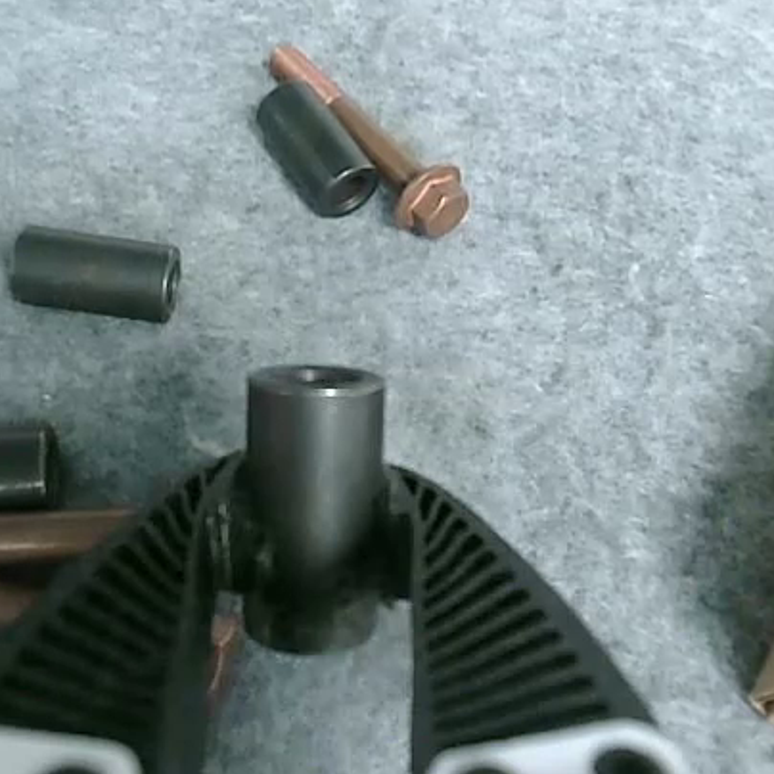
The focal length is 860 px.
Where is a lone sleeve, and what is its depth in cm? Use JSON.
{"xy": [98, 273], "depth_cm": 18.3}
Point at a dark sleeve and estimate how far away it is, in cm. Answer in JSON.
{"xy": [315, 493], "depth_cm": 11.3}
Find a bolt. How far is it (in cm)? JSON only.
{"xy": [366, 144], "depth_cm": 21.9}
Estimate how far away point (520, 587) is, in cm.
9.8
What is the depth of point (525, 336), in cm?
20.4
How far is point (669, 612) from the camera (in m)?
0.17
